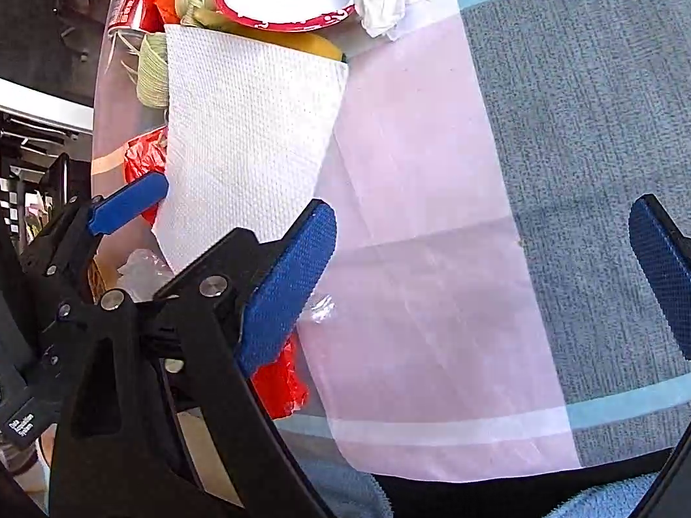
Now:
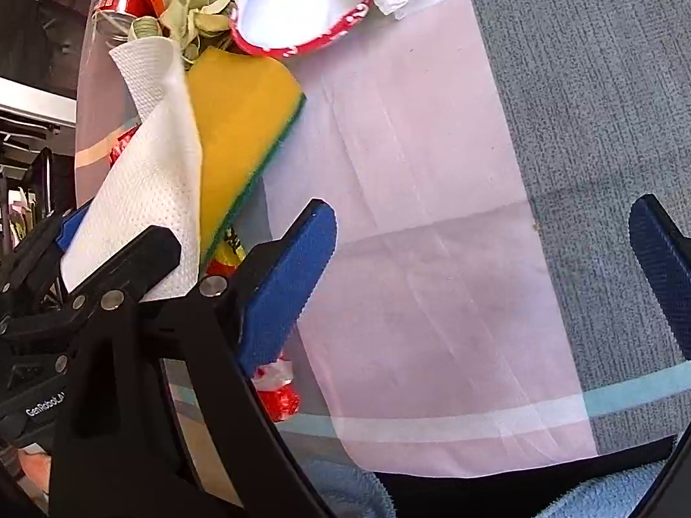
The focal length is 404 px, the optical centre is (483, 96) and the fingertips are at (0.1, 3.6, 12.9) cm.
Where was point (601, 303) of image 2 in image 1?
[584, 319]
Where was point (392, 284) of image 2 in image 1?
[385, 294]
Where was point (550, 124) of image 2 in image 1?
[536, 143]
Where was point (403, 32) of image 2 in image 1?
[397, 53]
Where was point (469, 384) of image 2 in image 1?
[457, 393]
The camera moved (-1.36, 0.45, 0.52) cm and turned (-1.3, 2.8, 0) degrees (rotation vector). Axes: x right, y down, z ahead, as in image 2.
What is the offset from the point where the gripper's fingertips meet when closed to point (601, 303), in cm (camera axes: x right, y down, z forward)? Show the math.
Match in image 1: (584, 319)
Lens distortion: significant, but it mostly cancels in the depth
Without the rotation = (584, 319) rotated by (1.3, -2.8, 0) degrees = (562, 305)
Shift in x = 562 - 601 = -39 px
Pixels from centre = 562 - 483 = 79 px
Depth = (focal length * move right - pixels from centre * move ahead) / shift = (404 * (-1.36) - 79 * 0.52) / (-39) = (-549.44 - 41.08) / (-39) = -590.52 / (-39) = 15.1 cm
Right of the camera ~ 5.1 cm
Down from the camera ~ 8.9 cm
From the fingertips = (right, down, depth) - fingertips = (5.1, 8.9, 15.1) - (0.1, 3.6, 12.9) = (5.0, 5.3, 2.2) cm
Between the fingers? no
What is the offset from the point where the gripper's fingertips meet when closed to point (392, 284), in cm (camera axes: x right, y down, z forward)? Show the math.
Match in image 1: (385, 294)
Lens distortion: too large to triangulate
Depth ~ 16.4 cm
Right of the camera ~ -4.1 cm
Down from the camera ~ 8.5 cm
From the fingertips = (right, down, depth) - fingertips = (-4.1, 8.5, 16.4) - (0.1, 3.6, 12.9) = (-4.2, 4.9, 3.5) cm
Between the fingers? no
